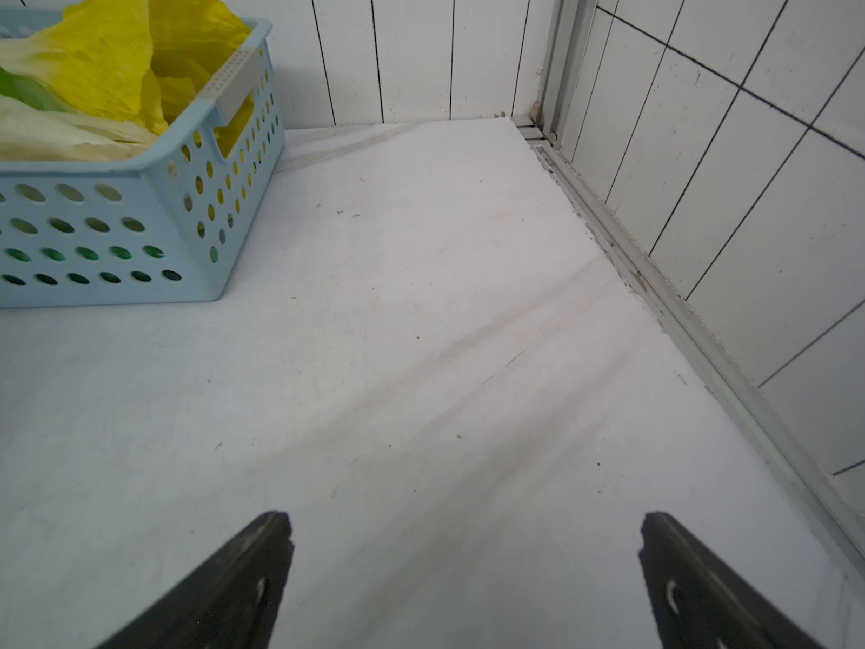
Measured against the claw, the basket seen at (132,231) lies left.
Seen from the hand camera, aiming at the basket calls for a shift up.
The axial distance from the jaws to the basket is 107 mm.
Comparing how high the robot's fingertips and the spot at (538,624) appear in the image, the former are higher.
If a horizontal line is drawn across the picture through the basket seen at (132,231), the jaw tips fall below it.
